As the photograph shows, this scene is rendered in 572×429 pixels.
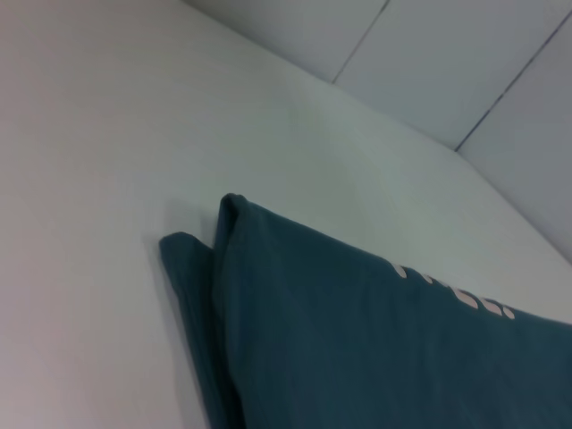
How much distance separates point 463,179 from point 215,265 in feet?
2.690

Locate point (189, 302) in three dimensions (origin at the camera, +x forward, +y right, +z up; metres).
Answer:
(0.296, -0.049, -0.046)

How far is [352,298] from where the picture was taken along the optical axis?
400 millimetres

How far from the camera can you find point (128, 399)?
0.761ft

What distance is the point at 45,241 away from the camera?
27.2 cm

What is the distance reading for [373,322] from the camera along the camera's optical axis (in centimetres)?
39.1

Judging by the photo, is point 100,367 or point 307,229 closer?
point 100,367

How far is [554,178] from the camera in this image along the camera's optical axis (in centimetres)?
106.5

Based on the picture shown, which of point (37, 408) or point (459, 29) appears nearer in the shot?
point (37, 408)

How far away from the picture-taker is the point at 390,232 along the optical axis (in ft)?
1.854

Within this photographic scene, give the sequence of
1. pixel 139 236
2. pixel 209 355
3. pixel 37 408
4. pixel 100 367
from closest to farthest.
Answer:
pixel 37 408, pixel 100 367, pixel 209 355, pixel 139 236

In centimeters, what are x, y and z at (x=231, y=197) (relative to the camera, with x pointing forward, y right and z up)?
(41.1, -3.6, 1.6)

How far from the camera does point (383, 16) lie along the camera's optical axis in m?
1.008

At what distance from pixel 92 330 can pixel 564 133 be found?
3.489ft

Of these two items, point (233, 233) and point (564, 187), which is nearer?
point (233, 233)

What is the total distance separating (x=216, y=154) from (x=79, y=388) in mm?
282

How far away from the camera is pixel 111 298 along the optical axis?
27.0 cm

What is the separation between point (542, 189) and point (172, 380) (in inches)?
39.68

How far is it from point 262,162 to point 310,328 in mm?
222

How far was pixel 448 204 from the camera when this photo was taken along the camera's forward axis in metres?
0.811

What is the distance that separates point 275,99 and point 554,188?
63.5cm

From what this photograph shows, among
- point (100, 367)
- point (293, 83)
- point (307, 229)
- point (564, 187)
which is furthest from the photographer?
point (564, 187)

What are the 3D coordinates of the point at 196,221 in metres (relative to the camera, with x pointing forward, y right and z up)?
(0.367, -0.057, -0.002)
